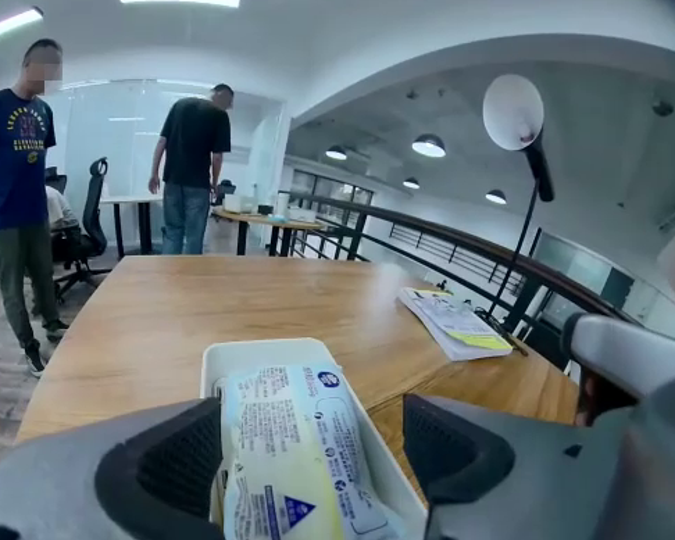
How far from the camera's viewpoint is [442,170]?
6.093 meters

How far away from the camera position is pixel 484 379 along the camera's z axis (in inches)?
12.39

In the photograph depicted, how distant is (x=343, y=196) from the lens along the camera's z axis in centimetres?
740.0

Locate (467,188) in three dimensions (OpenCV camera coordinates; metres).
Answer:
(3.832, -2.466, 5.704)

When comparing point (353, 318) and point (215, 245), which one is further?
point (215, 245)

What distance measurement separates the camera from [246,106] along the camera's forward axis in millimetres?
2913

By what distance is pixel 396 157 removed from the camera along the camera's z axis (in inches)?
232.43

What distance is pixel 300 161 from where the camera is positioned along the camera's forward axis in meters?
5.603

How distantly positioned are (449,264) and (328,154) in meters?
4.980

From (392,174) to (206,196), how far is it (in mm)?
6367

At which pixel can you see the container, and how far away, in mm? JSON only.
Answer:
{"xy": [259, 350], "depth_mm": 192}

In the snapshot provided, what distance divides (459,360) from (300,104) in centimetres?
359.6

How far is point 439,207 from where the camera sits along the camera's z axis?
21.705 feet

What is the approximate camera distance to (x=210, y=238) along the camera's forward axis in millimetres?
3353

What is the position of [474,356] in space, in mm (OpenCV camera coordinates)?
(274, 161, 361)

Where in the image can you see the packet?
(286, 472)

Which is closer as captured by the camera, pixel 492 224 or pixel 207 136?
pixel 207 136

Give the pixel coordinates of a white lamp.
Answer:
(514, 114)

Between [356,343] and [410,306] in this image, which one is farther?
[410,306]

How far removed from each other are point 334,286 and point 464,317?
1.118 feet
